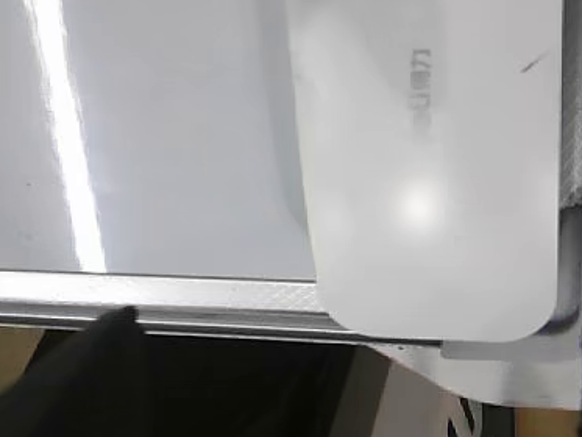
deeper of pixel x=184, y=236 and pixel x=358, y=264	Pixel x=184, y=236
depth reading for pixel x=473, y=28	0.164 meters
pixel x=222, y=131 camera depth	0.223 meters
